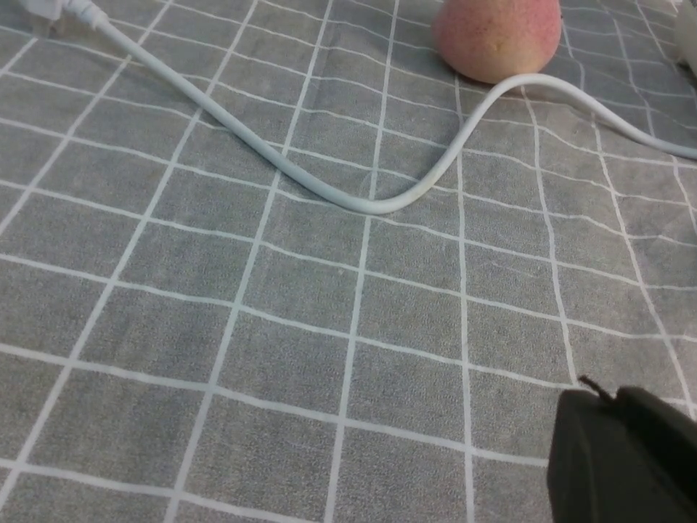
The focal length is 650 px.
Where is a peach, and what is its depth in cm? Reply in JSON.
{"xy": [496, 36], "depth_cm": 39.7}
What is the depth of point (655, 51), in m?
0.537
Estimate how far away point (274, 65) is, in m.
0.384
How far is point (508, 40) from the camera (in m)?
0.397
